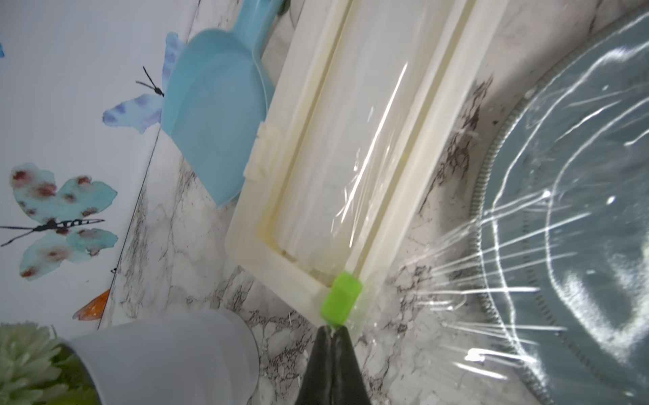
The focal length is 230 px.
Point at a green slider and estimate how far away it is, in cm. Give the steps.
Location: (341, 298)
Opposite edges: (328, 293), (354, 306)
Size in pixels = sqrt((354 - 328)**2 + (306 - 293)**2) = 29 px
True size ~ 1.1 cm
Depth = focal length * true size / size in pixels = 230 * 1.1 / 29 = 8.7 cm
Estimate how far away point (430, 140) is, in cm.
8.8
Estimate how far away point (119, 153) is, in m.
0.300
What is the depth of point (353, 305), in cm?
9.6
